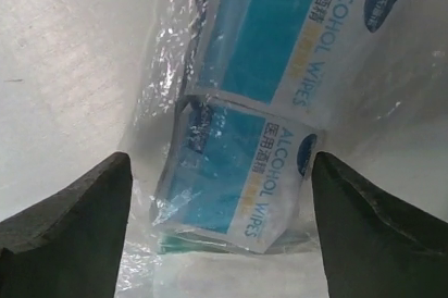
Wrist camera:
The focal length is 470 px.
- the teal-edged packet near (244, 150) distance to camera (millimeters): 140
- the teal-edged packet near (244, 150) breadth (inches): 1.7
